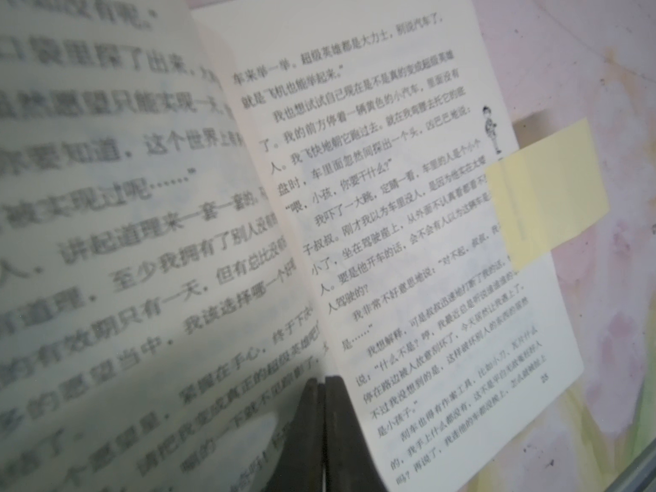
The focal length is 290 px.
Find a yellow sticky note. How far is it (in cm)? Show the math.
Position in the image: (545, 183)
Edges: (527, 146), (571, 237)
Size in pixels = √((571 − 527)² + (237 − 146)²) = 101 px
Real size ≈ 5.1 cm
Distance from the camera = focal length × real size ÷ size in pixels = 290 × 5.1 ÷ 101 = 14.6 cm
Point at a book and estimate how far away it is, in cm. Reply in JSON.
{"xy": [212, 222], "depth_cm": 8.2}
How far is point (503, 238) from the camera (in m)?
0.14
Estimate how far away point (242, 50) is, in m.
0.10
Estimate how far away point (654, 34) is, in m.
0.20
